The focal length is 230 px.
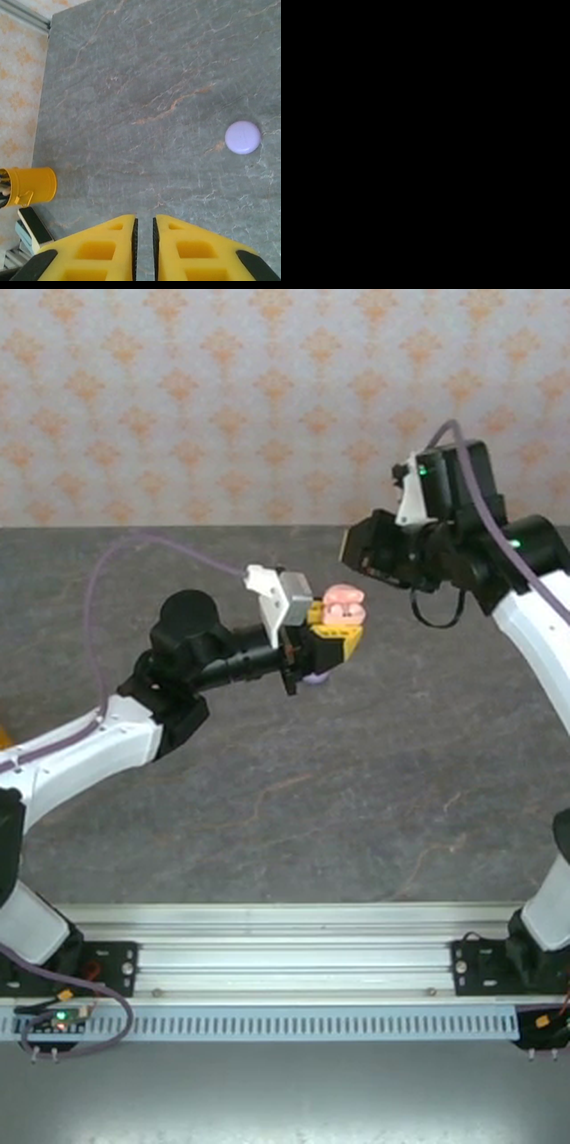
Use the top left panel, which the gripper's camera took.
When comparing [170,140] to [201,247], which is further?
[170,140]

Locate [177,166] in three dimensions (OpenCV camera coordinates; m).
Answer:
(0.066, 0.046, 0.405)

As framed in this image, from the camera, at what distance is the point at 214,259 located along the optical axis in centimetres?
6.0

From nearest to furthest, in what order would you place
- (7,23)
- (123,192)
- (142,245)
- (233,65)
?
1. (233,65)
2. (142,245)
3. (123,192)
4. (7,23)

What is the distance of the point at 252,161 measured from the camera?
33.5 centimetres

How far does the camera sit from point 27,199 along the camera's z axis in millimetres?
540

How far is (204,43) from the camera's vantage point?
0.396 metres

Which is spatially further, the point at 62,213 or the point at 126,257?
the point at 62,213

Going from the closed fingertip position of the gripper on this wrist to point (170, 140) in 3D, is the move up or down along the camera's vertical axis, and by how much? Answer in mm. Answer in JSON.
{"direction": "up", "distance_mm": 35}

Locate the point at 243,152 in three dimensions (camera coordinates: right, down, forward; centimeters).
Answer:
(15.1, 1.7, 32.9)

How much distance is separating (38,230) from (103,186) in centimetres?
23.9

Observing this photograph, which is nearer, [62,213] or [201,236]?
[201,236]

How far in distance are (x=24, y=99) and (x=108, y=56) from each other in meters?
0.355

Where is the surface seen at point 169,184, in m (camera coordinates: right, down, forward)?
(0.052, 0.079, 0.411)

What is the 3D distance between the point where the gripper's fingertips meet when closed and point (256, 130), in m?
0.282

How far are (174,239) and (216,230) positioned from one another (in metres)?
0.326

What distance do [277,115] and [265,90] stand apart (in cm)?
4.1

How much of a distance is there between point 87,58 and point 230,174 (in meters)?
0.437

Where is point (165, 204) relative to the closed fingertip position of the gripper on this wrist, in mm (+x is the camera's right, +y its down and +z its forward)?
(43, 80, 319)

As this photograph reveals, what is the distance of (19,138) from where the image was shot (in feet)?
2.372

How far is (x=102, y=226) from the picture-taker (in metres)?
0.079

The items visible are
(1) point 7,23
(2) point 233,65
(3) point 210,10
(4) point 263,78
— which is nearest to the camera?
(4) point 263,78

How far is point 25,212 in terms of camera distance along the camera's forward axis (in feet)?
2.060

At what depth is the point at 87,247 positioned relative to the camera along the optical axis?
7.1 centimetres

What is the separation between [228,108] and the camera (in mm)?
361

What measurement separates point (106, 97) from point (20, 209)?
398mm

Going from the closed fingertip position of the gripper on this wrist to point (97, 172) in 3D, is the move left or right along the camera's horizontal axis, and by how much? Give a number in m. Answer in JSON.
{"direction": "left", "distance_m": 0.099}
